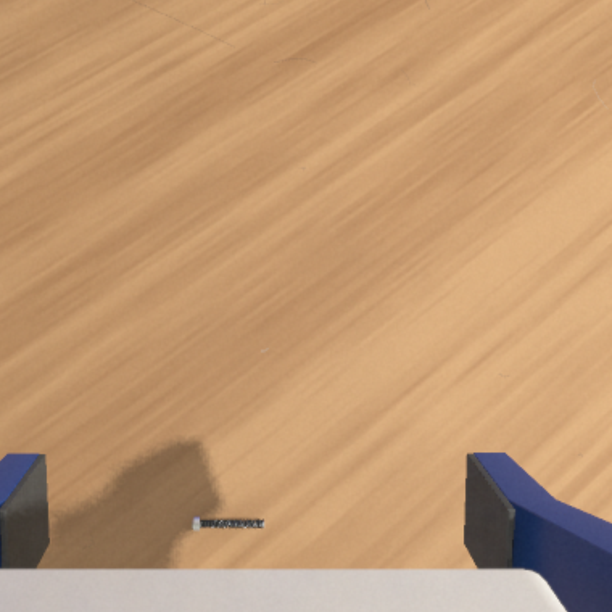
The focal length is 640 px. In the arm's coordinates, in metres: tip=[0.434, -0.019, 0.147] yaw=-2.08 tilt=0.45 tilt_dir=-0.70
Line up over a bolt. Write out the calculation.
Bolt: at (226, 524)
Where the gripper would land: (234, 480)
Offset right in the image ≈ -0.002 m
Offset up in the image ≈ -0.013 m
Image right, in the arm's axes = (cos(yaw), sin(yaw)) = (cos(-2.08), sin(-2.08)) = (-0.487, -0.873)
Image up, in the arm's axes = (-sin(yaw), cos(yaw)) = (0.873, -0.487)
Move = offset right × image right + offset up × image up = -0.002 × (-0.487, -0.873) + (-0.013) × (0.873, -0.487) = (-0.010, 0.008) m
New position = tip + move = (0.434, -0.019) + (-0.010, 0.008) = (0.424, -0.011) m
Length of the move = √((-0.010)² + 0.008²) = 0.013 m
Lined up before moving (within 0.02 m)? 0.013 < 0.02, so yes
